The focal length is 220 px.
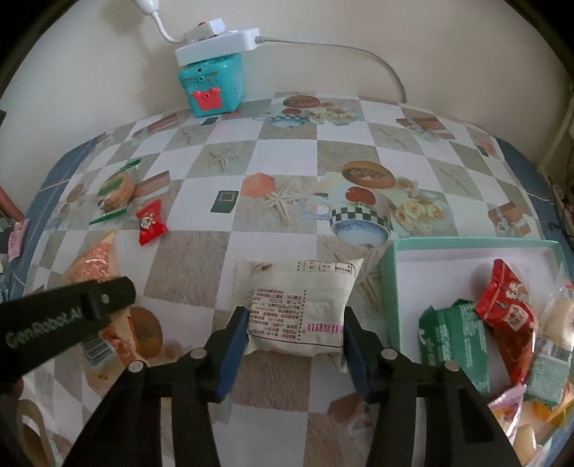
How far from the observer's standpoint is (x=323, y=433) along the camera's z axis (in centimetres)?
10.0

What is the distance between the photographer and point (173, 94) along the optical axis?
27.8 centimetres

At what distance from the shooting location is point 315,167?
0.646 ft

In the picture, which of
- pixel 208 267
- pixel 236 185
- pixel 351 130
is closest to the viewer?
pixel 208 267

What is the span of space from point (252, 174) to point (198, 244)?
0.273 ft

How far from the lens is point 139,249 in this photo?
0.537ft

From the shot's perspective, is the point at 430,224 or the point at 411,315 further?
the point at 430,224

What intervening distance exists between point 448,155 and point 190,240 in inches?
12.49

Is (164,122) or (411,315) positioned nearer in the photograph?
(411,315)

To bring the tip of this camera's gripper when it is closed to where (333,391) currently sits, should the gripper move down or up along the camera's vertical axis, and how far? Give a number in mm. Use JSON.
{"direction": "down", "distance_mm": 47}

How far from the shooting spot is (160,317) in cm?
13.7

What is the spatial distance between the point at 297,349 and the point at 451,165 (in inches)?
10.72

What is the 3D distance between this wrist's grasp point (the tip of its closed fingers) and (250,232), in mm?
72

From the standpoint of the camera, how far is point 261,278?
0.415ft

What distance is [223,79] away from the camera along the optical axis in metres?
0.212

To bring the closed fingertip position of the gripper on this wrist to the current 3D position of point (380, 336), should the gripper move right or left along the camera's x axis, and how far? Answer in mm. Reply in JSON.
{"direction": "right", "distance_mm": 57}

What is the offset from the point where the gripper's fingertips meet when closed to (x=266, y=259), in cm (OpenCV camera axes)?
(-1.8, -3.2, 2.6)

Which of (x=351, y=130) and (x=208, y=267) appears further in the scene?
(x=351, y=130)

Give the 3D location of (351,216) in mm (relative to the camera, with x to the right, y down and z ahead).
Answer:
(48, -29, 170)

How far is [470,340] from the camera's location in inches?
3.66

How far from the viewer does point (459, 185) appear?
188 mm

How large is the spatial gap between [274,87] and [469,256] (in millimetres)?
356

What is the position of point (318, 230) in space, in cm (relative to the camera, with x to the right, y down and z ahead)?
(2.1, -1.7, 16.5)

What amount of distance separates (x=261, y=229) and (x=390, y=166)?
14.8 cm

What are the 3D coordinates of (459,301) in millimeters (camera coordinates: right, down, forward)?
(114, 33, 115)

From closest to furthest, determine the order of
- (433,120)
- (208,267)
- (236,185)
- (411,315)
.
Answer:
1. (411,315)
2. (208,267)
3. (236,185)
4. (433,120)

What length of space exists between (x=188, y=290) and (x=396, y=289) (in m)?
0.136
